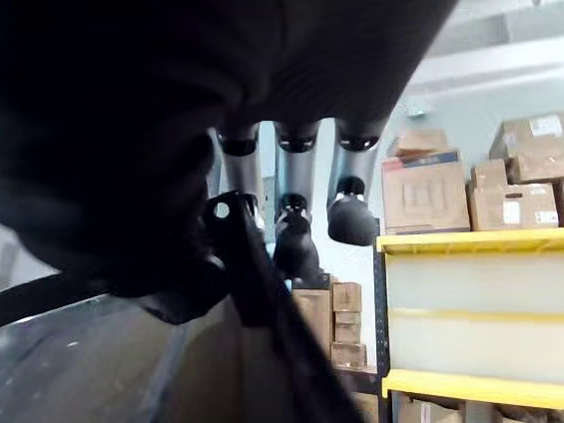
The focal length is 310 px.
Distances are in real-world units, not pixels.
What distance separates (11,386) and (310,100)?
17.5 cm

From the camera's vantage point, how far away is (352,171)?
0.131m

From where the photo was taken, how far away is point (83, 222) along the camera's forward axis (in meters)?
0.065

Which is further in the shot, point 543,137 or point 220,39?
point 543,137

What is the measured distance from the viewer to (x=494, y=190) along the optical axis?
49.07 inches

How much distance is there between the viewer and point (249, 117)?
0.331 ft

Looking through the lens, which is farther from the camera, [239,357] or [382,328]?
[382,328]

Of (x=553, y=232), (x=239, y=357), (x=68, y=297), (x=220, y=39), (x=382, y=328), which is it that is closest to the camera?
(x=220, y=39)

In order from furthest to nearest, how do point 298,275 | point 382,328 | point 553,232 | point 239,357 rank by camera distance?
point 382,328, point 553,232, point 298,275, point 239,357

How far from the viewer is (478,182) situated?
1293 mm

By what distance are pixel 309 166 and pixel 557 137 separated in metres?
1.469

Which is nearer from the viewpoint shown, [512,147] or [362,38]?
[362,38]

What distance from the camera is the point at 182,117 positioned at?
6.5 cm

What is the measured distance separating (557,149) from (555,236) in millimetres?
328

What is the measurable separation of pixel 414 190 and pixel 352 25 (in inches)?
59.79

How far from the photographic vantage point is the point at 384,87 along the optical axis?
0.092 m

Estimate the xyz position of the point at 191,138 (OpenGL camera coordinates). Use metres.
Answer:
(-0.020, 0.016, -0.070)

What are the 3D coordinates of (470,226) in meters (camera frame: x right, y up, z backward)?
(0.768, -0.067, -1.332)

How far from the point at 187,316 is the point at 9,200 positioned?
0.053 metres

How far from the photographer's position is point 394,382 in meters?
1.299

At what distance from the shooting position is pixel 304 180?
13.7 cm

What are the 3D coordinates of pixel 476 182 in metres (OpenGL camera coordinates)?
(0.762, 0.112, -1.294)

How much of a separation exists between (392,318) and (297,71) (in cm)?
167.4
